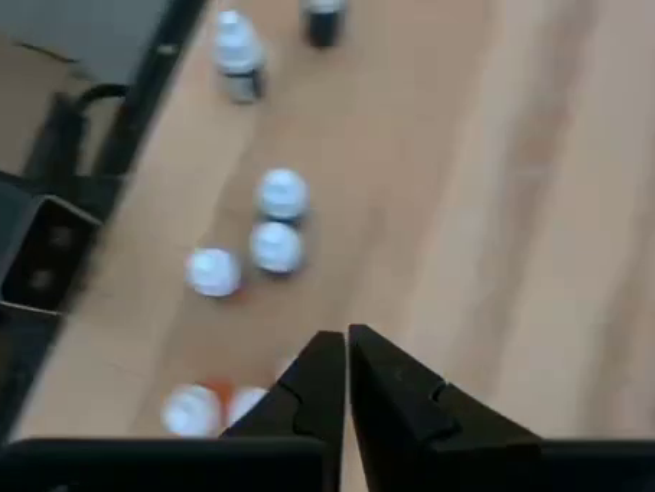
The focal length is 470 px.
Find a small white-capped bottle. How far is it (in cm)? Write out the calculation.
Pixel: (238, 49)
Endpoints: (215, 57), (263, 54)
Apparent span = sqrt((263 - 215)^2 + (57 - 54)^2) = 48 px
Real span ≈ 2.0 cm
Distance = focal length * real span / apparent span = 470 * 2.0 / 48 = 19.6 cm
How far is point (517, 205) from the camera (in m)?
0.210
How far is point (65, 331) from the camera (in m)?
0.204
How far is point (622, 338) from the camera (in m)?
0.198
